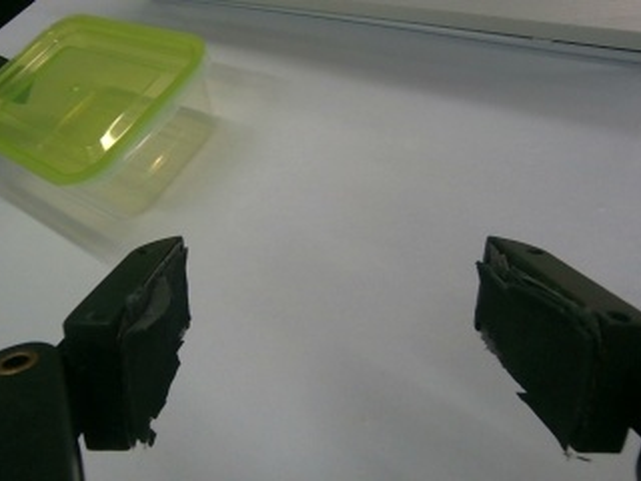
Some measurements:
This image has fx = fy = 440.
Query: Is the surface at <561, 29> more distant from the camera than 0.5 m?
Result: no
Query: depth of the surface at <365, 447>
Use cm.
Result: around 15.7 cm
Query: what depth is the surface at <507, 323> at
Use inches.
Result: around 3.5 in
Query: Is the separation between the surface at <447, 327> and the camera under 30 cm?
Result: yes
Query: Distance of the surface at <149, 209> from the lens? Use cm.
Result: around 24.7 cm
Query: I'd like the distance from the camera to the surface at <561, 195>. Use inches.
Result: around 7.5 in
